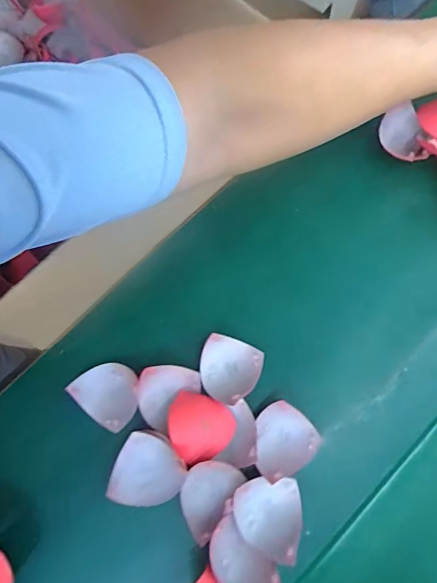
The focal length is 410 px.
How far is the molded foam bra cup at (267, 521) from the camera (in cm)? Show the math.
Endpoints: (285, 477), (285, 566)
True size ≈ 7.1 cm
Apparent size = 566 − 477 = 89 px
Distance from the camera = focal length × true size ÷ apparent size = 410 × 7.1 ÷ 89 = 32.7 cm
